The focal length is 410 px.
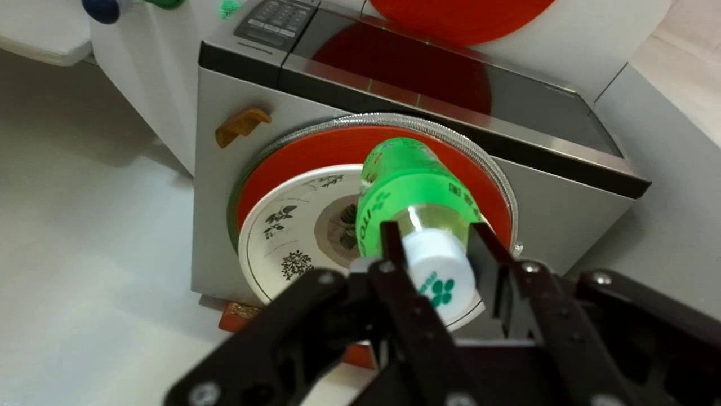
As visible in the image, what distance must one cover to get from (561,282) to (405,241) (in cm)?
5.7

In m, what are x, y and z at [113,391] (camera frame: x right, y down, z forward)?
(-0.359, 0.271, 0.597)

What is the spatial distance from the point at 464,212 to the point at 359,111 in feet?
1.006

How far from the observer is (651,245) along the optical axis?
1.830ft

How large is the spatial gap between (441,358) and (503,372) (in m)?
0.016

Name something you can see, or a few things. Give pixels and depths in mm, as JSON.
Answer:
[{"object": "bottle", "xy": [414, 185], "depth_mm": 187}, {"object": "white bowl", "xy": [307, 240], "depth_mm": 576}, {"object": "red-orange disc", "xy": [316, 150], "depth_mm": 477}, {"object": "microwave", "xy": [222, 208], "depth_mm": 584}]

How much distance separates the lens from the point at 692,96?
652 millimetres

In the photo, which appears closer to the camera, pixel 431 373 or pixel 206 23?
pixel 431 373

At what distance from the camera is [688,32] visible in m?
1.342

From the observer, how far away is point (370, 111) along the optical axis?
1.528 feet

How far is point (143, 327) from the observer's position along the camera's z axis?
673 millimetres

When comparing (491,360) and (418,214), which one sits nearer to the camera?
(491,360)

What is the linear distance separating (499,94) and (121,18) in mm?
651

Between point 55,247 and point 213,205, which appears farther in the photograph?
point 55,247

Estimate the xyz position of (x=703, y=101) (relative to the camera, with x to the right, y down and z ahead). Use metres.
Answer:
(0.540, -0.162, 0.654)

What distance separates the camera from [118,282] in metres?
0.714

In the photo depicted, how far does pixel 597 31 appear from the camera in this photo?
676 mm

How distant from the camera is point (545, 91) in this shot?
65.0cm
